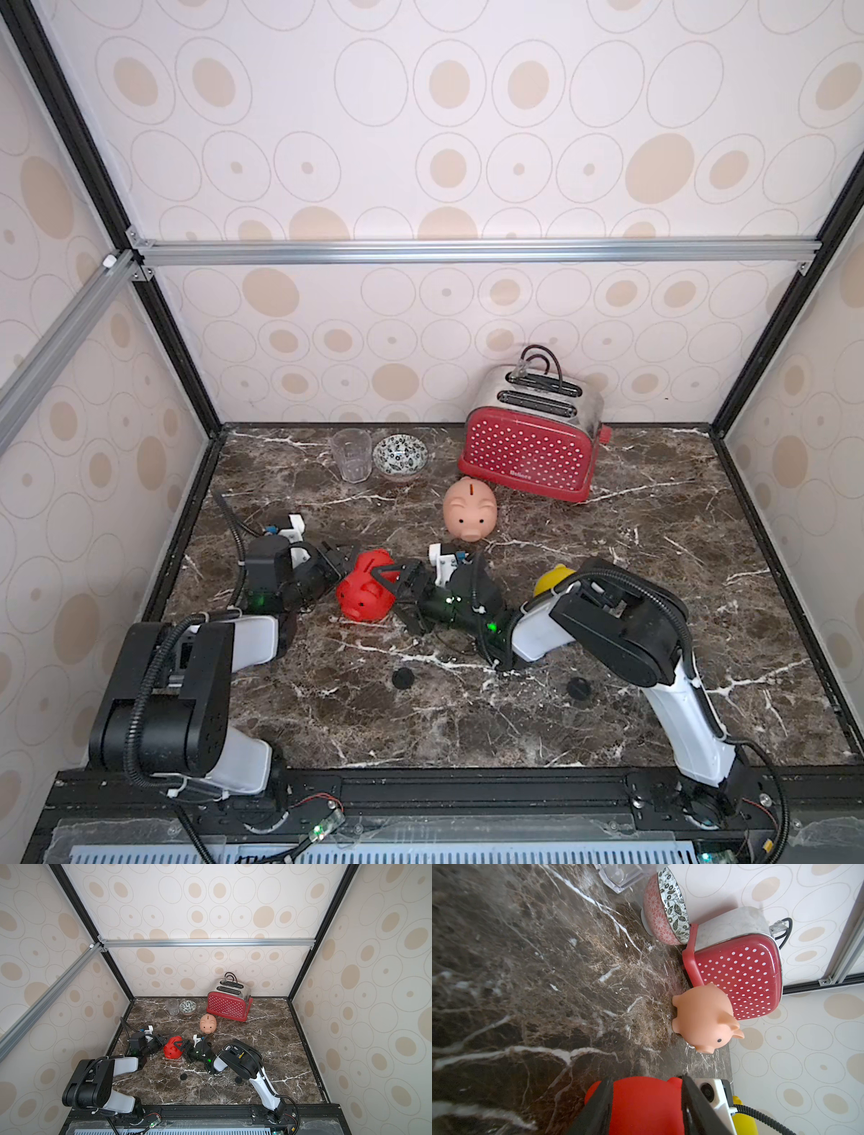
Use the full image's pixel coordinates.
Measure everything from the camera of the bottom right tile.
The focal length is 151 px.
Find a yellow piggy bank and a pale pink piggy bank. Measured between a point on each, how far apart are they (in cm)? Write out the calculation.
Yellow piggy bank: at (744, 1121), depth ≈ 30.1 cm
Pale pink piggy bank: at (703, 1016), depth ≈ 25.8 cm
Offset across the image ≈ 22.4 cm
Depth offset = 30.1 - 25.8 = 4.3 cm
Straight-line distance = √(offset across the image² + depth offset²) = √(22.4² + 4.3²) = 22.8 cm
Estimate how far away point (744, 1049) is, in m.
0.767
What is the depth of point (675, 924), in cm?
30.5
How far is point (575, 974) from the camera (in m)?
0.149
